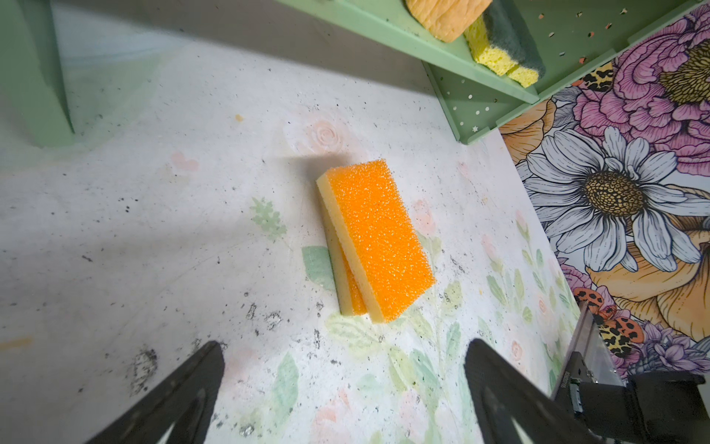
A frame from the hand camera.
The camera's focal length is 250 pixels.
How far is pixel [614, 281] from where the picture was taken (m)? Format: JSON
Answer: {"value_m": 0.569}
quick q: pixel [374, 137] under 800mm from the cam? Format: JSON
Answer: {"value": true}
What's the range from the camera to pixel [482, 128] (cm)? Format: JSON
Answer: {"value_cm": 42.9}
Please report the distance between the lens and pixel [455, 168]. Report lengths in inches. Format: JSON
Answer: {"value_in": 16.5}
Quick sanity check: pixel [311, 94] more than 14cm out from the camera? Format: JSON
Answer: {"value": true}
